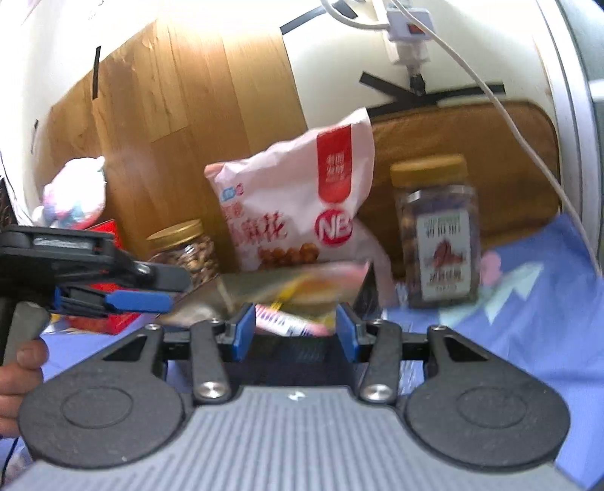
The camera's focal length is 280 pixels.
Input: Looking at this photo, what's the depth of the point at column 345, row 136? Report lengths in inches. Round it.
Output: 12 in, roughly.
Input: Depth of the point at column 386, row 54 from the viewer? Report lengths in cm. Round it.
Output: Estimated at 31 cm.
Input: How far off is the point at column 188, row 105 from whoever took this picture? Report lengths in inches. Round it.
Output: 15 in.
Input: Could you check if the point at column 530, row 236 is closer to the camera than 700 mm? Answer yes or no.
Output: yes
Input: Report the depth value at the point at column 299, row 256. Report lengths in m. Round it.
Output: It's 0.33 m away.
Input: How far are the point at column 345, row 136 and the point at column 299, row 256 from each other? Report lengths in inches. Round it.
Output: I'd say 6 in.
